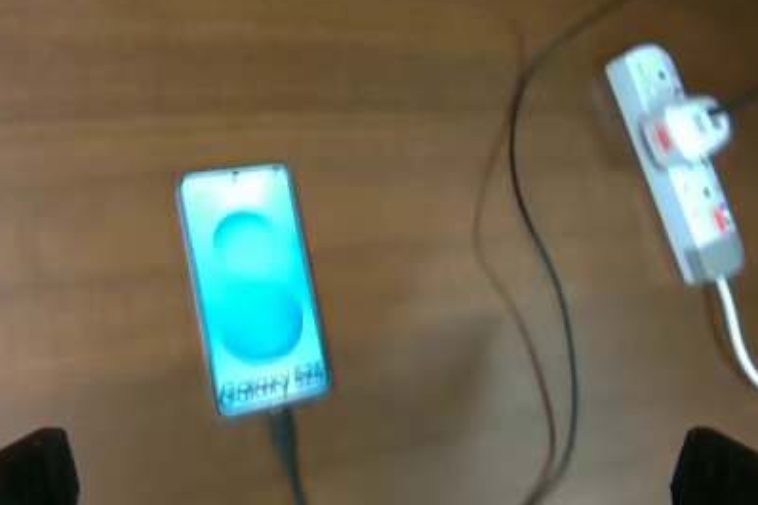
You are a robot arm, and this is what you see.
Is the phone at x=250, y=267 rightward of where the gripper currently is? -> No.
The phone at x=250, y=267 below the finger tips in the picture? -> No.
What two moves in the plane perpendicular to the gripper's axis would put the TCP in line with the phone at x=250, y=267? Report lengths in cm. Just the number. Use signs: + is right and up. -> -7.9, -10.9
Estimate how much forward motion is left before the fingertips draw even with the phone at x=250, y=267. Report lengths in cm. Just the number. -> 26.2
